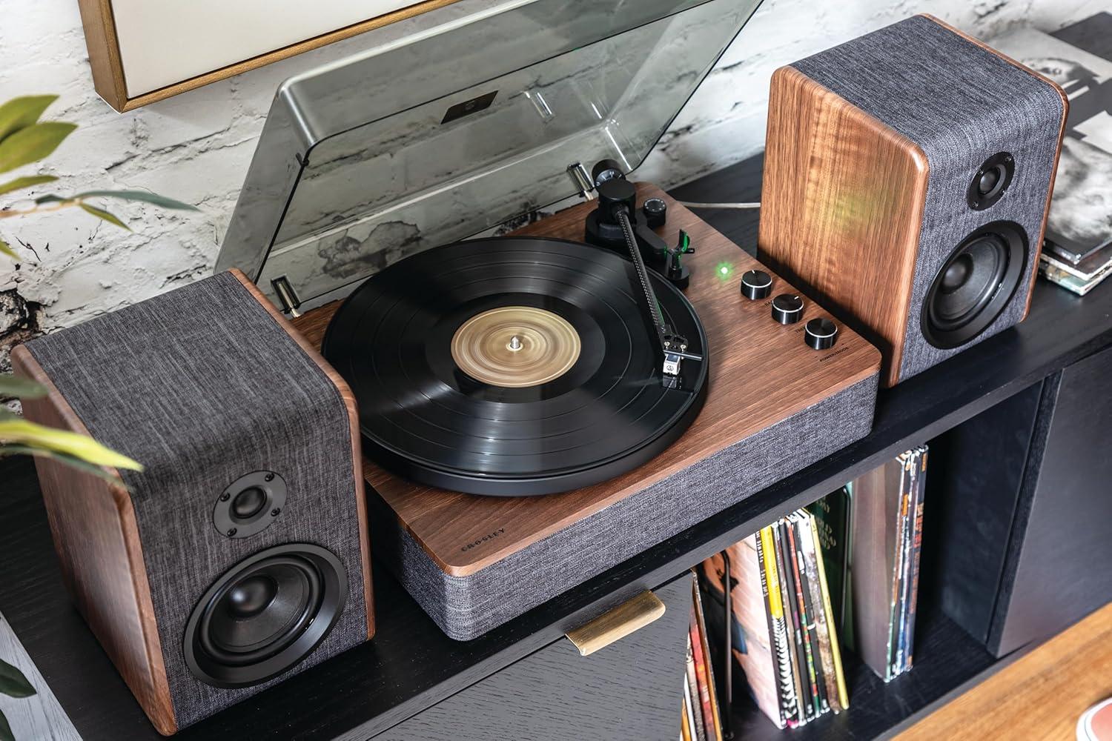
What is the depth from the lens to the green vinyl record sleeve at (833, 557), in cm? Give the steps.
Edge pixels: (840, 487), (844, 646)
Actual span parallel to the image plane: about 19.4 cm
Apparent span = sqrt((844 - 840)^2 + (646 - 487)^2) = 159 px
Focal length: about 1210 px
Depth = focal length * actual span / apparent span = 1210 * 19.4 / 159 = 147.6 cm
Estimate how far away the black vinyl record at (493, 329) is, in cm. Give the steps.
Edge pixels: (322, 351), (706, 351)
Actual span parallel to the image plane: about 34.5 cm
Apparent span = 706 - 322 = 384 px
Depth = focal length * actual span / apparent span = 1210 * 34.5 / 384 = 108.7 cm
